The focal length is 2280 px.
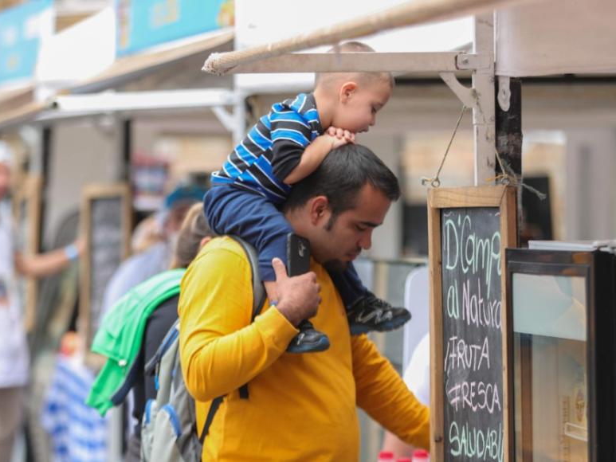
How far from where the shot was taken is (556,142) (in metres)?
26.1

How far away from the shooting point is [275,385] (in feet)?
19.0

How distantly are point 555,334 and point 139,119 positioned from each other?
1221 centimetres

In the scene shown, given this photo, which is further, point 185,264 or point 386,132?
point 386,132

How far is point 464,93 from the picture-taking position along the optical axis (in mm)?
5859

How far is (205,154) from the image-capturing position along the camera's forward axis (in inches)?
995

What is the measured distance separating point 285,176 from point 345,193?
0.52ft

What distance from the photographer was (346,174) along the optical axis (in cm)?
577

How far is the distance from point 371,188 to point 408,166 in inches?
841

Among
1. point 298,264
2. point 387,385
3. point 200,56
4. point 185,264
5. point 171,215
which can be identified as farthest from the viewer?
point 171,215

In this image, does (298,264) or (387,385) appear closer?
(298,264)

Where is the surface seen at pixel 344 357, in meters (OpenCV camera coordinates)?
(0.10, 0.34, 6.16)

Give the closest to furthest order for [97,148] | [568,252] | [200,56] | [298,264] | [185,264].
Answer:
1. [568,252]
2. [298,264]
3. [185,264]
4. [200,56]
5. [97,148]

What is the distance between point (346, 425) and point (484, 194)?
77 cm

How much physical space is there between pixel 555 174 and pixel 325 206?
77.9 feet

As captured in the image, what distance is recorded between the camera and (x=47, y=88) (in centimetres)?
1434

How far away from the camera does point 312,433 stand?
5.82 metres

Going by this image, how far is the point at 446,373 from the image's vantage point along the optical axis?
6.16 m

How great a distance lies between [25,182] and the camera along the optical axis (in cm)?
1805

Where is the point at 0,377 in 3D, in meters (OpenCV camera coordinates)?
(-1.92, 0.92, 14.27)

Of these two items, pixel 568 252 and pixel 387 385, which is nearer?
pixel 568 252

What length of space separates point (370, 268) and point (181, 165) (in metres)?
16.3

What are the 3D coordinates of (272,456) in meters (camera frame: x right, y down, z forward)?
(-0.09, 0.57, 5.74)
